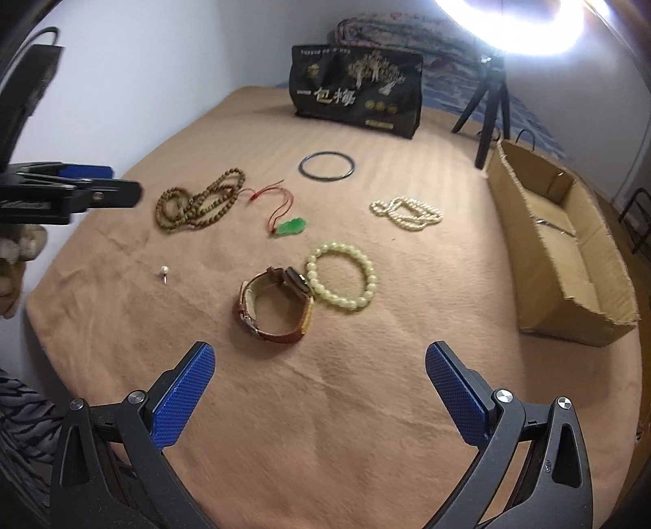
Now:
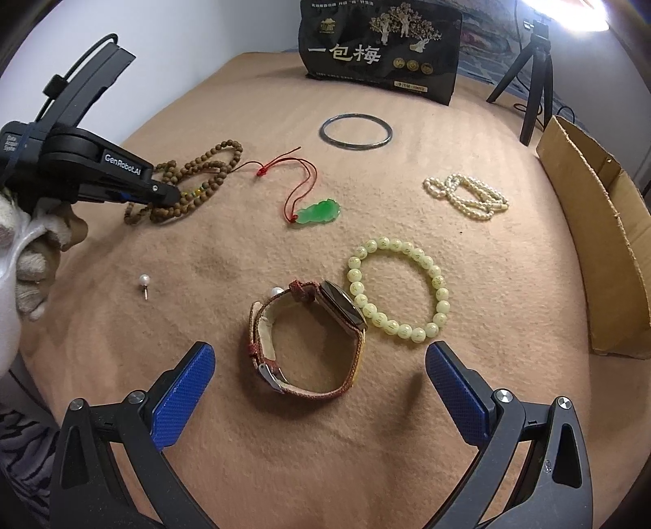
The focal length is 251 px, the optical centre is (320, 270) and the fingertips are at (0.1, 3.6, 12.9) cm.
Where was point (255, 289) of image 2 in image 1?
[245, 276]
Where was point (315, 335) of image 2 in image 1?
[283, 305]
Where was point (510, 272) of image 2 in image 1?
[433, 266]
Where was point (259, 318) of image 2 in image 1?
[246, 289]
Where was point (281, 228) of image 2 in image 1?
[265, 236]
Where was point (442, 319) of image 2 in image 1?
[369, 294]
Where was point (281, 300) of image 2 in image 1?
[261, 280]
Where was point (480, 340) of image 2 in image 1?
[401, 312]
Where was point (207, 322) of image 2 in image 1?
[211, 297]
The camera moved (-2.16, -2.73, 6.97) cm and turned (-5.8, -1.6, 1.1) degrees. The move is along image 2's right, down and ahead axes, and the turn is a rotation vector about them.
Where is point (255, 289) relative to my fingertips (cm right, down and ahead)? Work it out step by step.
Same point in image 1: (245, 276)
Lens distortion: small
Without the rotation = (245, 276) rotated by (5.8, 1.6, -1.1) degrees = (252, 252)
Shift in y = 252 - 289 = -37 px
Pixels from centre = 252 - 270 = -18 px
Depth = (focal length * move down - pixels from centre * move ahead) / shift = (251 * (-2.73) - (-18) * 6.97) / (-37) = (-685.23 - (-125.46)) / (-37) = -559.77 / (-37) = 15.1 cm
Right of the camera = (x - centre x) * depth / focal length = (255 - 320) * 15.1 / 251 = -3.9 cm
Down from the camera = (y - centre y) * depth / focal length = (289 - 270) * 15.1 / 251 = 1.1 cm
Offset = (right, down, depth) - fingertips = (-3.9, 1.1, 15.1) - (0.1, 3.6, 12.9) = (-4.0, -2.5, 2.2) cm
Between the fingers? no
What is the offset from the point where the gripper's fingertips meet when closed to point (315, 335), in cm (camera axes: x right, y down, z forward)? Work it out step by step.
Same point in image 1: (283, 305)
Lens distortion: small
Without the rotation = (283, 305) rotated by (5.8, 1.6, -1.1) degrees = (291, 280)
Shift in y = 280 - 335 = -55 px
Pixels from centre = 280 - 270 = 10 px
Depth = (focal length * move down - pixels from centre * move ahead) / shift = (251 * (-2.73) - 10 * 6.97) / (-55) = (-685.23 - 69.7) / (-55) = -754.93 / (-55) = 13.7 cm
Right of the camera ≈ -0.3 cm
Down from the camera ≈ 3.7 cm
Offset = (right, down, depth) - fingertips = (-0.3, 3.7, 13.7) - (0.1, 3.6, 12.9) = (-0.4, 0.1, 0.8) cm
Between the fingers? maybe
